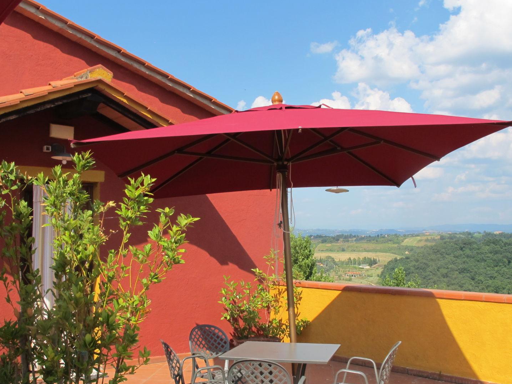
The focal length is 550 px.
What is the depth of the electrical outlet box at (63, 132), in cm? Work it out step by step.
Opposite edges: (49, 130), (74, 133)
Real size ≈ 30.6 cm
Size in pixels = √((74 - 49)² + (133 - 130)²) = 25 px
Depth = focal length × real size / size in pixels = 550 × 30.6 / 25 = 673.2 cm
